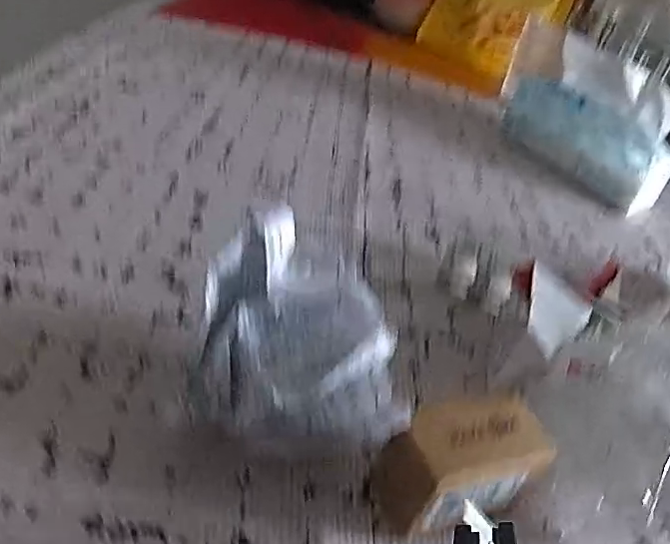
The estimated depth of pixel (x=97, y=65) from the camera is 0.423 m.
The estimated depth of pixel (x=134, y=102) from the camera is 0.379 m.
The estimated depth of pixel (x=414, y=523) from the camera is 0.164 m.
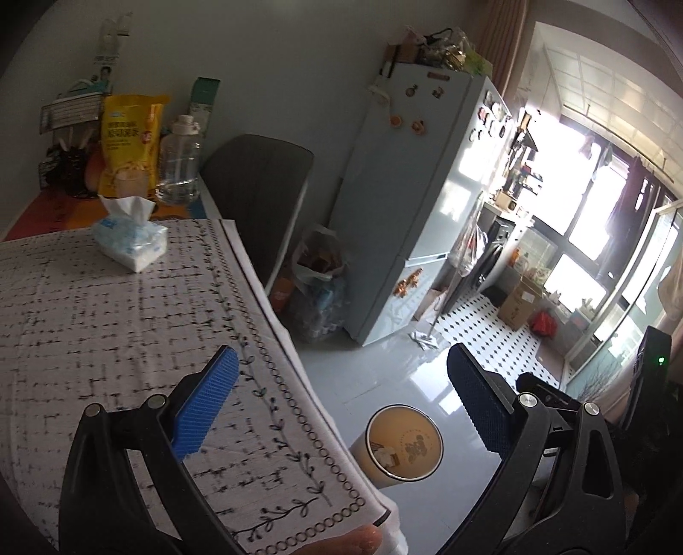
The estimated depth of pixel (x=288, y=57) from the camera is 0.767 m.
The estimated depth of pixel (x=347, y=237) from the camera is 1.329 m.
The estimated depth of pixel (x=302, y=142) from the camera is 1.064 m.
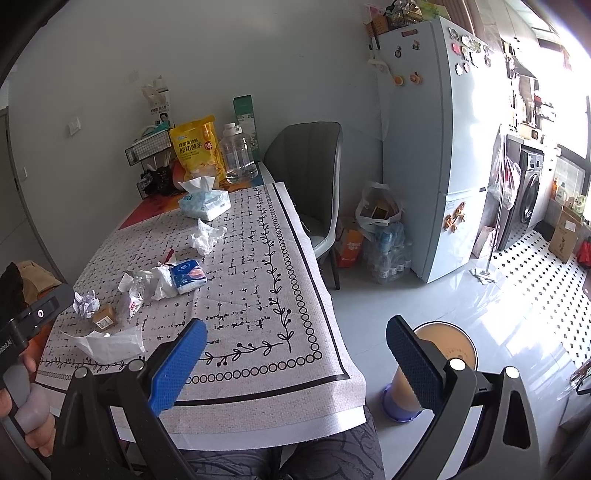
The estimated depth of pixel (x=265, y=109) from the camera is 0.985 m.
The estimated depth of pixel (x=183, y=264) from the camera is 0.386 m.
The estimated depth of pixel (x=441, y=85) from the camera is 0.595 m.
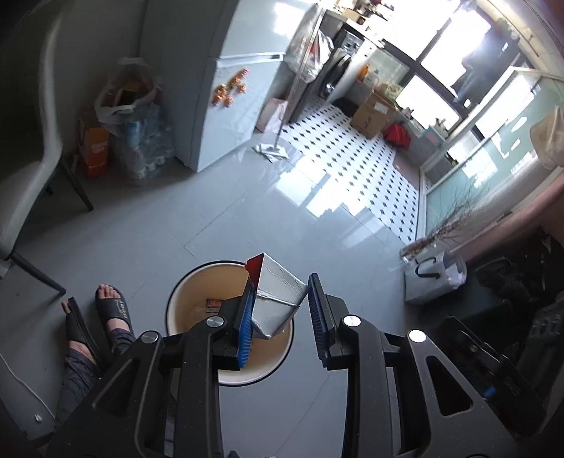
The estimated depth of pixel (x=209, y=212) from the camera is 0.917 m.
The estimated depth of pixel (x=422, y=220) from the camera is 1.569 m.
The estimated depth of pixel (x=127, y=308) from the camera is 0.588 m.
